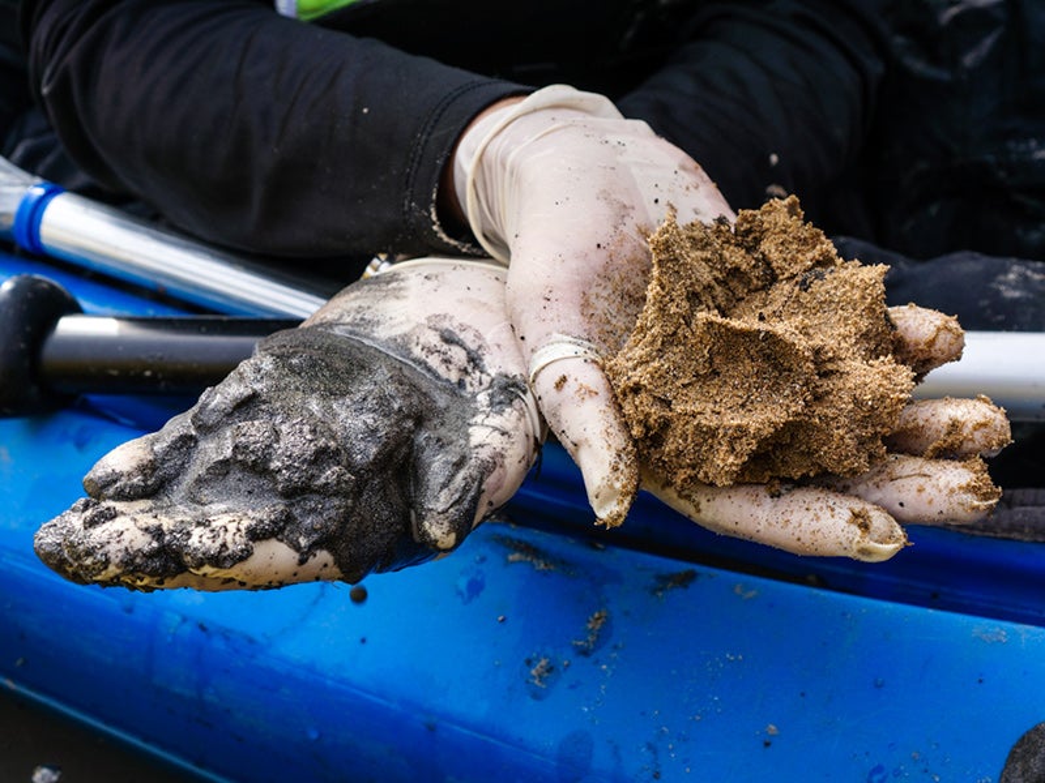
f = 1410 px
distance from camera to the white latex glove at (594,298)	44.6 cm
the white latex glove at (594,298) est. width	9.1 cm
